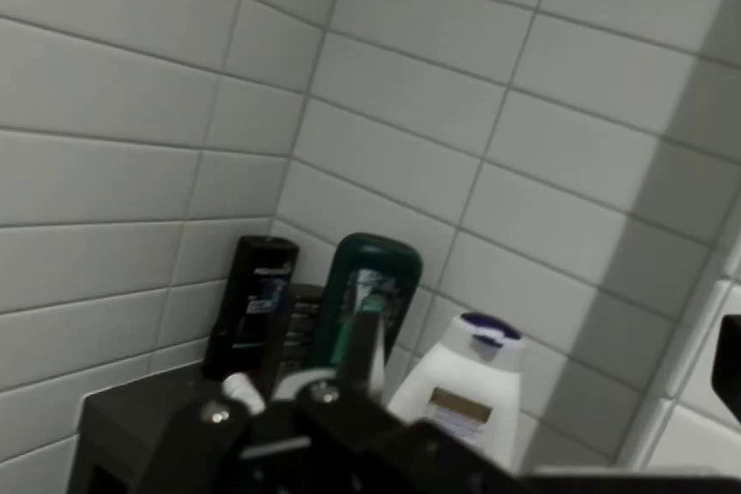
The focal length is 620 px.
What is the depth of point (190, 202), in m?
0.602
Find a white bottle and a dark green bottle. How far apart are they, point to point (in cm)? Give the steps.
White bottle: pixel (458, 391), depth ~ 47.3 cm
Dark green bottle: pixel (375, 273), depth ~ 59.1 cm
Difference in the image plane ~ 11.7 cm
Depth difference = 59.1 - 47.3 = 11.8 cm
Distance = sqrt(difference in the image plane**2 + depth difference**2) = sqrt(11.7**2 + 11.8**2) = 16.6 cm
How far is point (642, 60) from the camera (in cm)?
56.2
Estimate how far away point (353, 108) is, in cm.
68.5
